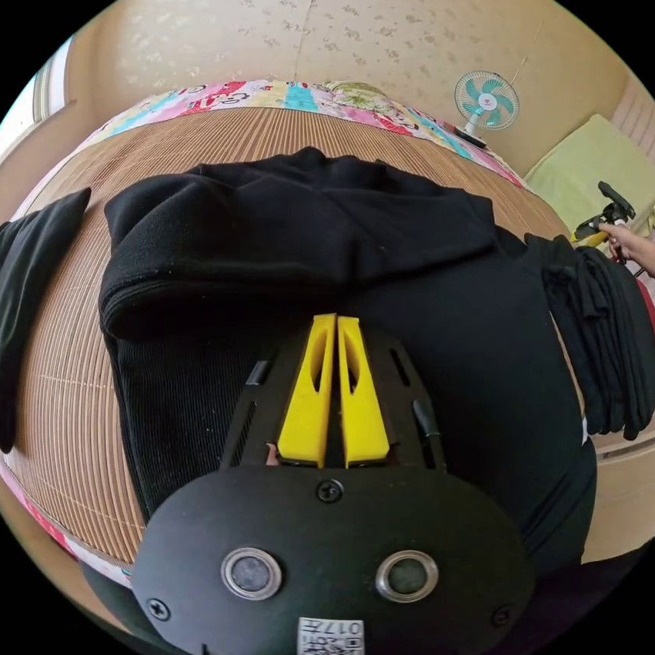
1. Report the depth value at the spot at (508, 172). Use millimeters.
Depth: 643 millimetres.
2. How far off is the spot at (335, 134) from whoever took this picture, in millimeters?
Somewhere near 357 millimetres.
3. Could you work out the distance between the spot at (508, 172) and the spot at (408, 139), in millimeters?
707 millimetres
